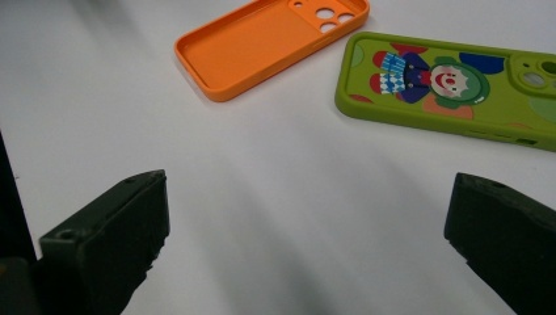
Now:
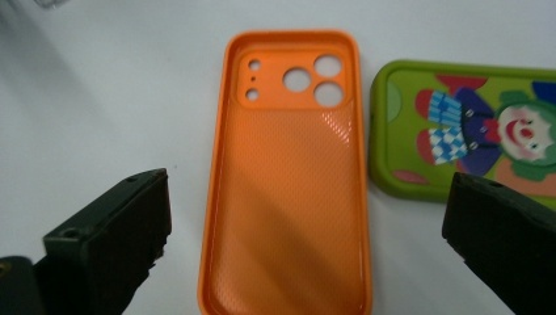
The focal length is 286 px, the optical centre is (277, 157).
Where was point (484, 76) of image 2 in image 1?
[425, 47]
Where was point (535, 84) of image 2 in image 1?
[461, 54]
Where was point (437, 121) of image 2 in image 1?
[387, 69]
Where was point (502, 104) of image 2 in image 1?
[436, 63]
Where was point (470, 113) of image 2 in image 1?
[411, 67]
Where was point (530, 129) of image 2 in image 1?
[453, 79]
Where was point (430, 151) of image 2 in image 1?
[379, 86]
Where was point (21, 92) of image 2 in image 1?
[95, 37]
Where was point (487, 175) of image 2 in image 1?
[416, 103]
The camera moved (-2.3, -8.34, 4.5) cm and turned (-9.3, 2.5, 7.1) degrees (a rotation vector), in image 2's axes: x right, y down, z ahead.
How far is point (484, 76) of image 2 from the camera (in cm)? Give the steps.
In image 1: (425, 47)
Lens distortion: small
Corrected for the turn = (425, 47) rotated by (9.3, -2.5, -7.1) degrees = (403, -26)
Shift in y = -26 - 76 = -102 px
Pixels from centre = -26 - 157 = -183 px
Depth = (focal length * move down - pixels from centre * move ahead) / shift = (286 * (-8.34) - (-183) * 4.5) / (-102) = (-2385.24 - (-823.5)) / (-102) = -1561.74 / (-102) = 15.3 cm
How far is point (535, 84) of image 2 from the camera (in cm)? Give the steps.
In image 1: (461, 54)
Lens distortion: small
Corrected for the turn = (461, 54) rotated by (9.3, -2.5, -7.1) degrees = (440, -22)
Shift in y = -22 - 84 = -106 px
Pixels from centre = -22 - 157 = -179 px
Depth = (focal length * move down - pixels from centre * move ahead) / shift = (286 * (-8.34) - (-179) * 4.5) / (-106) = (-2385.24 - (-805.5)) / (-106) = -1579.74 / (-106) = 14.9 cm
